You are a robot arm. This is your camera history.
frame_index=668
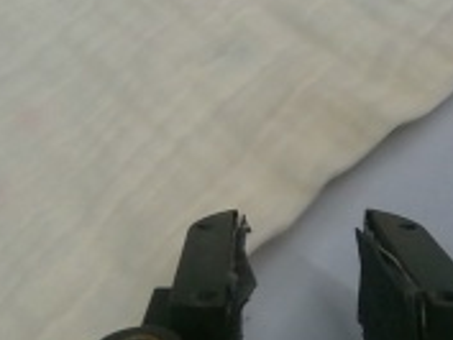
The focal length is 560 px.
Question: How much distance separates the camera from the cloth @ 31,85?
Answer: 182 mm, roughly.

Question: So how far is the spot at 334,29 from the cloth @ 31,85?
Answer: Around 96 mm, point to point.

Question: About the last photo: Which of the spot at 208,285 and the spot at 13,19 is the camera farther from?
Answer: I think the spot at 13,19.

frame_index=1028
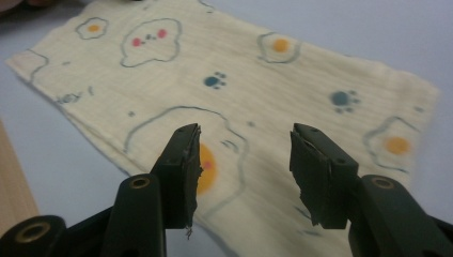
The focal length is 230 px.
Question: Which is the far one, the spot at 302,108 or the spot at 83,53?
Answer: That would be the spot at 83,53.

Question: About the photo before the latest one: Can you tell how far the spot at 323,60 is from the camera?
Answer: It's about 167 mm away.

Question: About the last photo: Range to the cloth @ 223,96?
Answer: Its depth is about 170 mm.

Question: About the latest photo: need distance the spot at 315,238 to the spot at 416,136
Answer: They're about 88 mm apart.

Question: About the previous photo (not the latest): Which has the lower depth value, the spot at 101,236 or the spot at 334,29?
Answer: The spot at 101,236.

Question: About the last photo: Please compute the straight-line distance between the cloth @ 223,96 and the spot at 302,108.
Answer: My estimate is 55 mm.

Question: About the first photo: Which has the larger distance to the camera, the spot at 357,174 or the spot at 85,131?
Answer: The spot at 85,131 is deeper.

